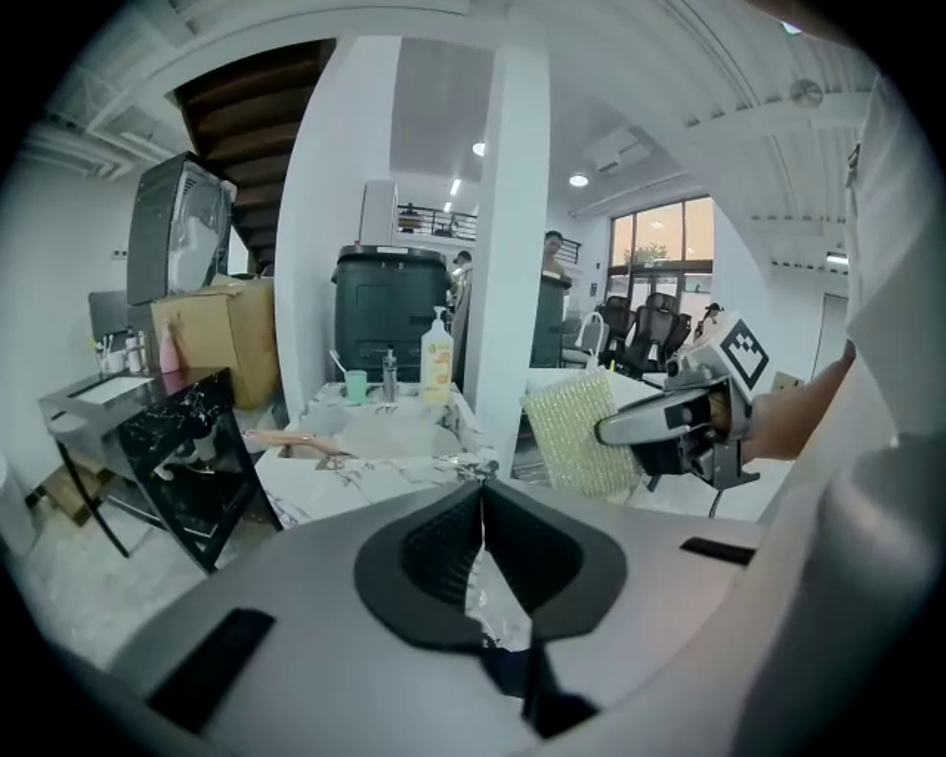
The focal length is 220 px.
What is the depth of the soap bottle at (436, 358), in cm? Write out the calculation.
Physical size ≈ 30.8 cm
Edge pixels: (435, 402), (438, 306)
Apparent size = sqrt((438 - 435)^2 + (402 - 306)^2) = 96 px
Distance from the camera = focal length * physical size / apparent size = 220 * 30.8 / 96 = 70.6 cm
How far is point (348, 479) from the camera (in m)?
0.338
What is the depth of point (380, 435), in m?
0.640
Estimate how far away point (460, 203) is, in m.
5.365
